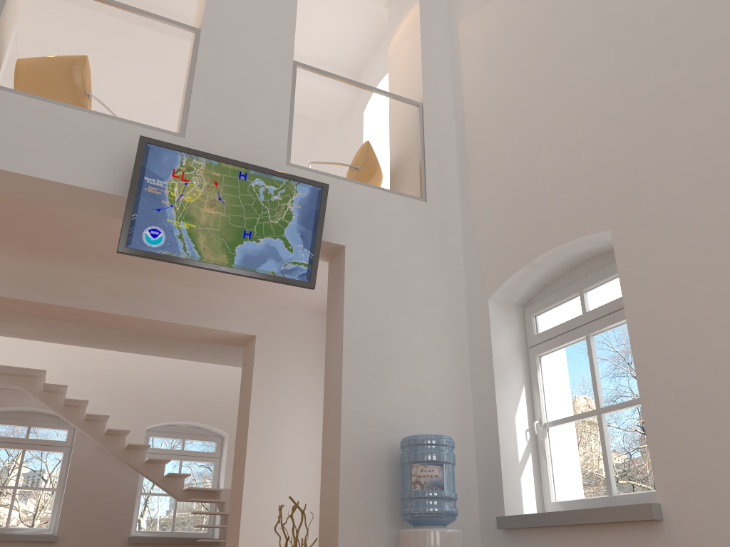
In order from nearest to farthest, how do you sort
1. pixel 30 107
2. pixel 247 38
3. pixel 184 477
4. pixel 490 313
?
pixel 30 107 → pixel 490 313 → pixel 247 38 → pixel 184 477

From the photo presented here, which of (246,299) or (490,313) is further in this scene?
(246,299)

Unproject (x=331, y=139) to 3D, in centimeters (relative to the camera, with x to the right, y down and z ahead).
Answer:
(-28, -115, 539)

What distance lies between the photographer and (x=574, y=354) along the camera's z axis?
23.2ft

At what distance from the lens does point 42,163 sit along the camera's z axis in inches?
166

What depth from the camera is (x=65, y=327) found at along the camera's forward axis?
317 inches

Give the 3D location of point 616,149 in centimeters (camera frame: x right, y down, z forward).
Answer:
(161, -80, 406)

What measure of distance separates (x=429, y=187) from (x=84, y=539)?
286 inches

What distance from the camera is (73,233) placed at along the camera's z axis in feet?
18.8

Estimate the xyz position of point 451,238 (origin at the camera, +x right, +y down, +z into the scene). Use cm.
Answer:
(76, -31, 553)

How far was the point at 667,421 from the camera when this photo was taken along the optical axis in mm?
3342

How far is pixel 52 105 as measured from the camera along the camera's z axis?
14.4 ft

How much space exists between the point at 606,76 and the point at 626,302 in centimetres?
160

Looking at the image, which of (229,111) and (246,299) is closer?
(229,111)

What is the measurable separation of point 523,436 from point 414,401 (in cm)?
84

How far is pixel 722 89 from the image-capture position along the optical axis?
11.2 ft

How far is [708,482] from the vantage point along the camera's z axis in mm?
3069

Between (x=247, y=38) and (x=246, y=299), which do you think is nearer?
(x=247, y=38)

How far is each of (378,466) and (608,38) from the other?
3.36 meters

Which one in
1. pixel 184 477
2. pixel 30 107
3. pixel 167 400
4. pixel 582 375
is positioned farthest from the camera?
pixel 167 400

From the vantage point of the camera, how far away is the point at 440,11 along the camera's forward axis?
6.67 metres

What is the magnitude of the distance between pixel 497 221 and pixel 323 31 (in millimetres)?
4448

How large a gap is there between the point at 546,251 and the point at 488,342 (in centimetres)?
88
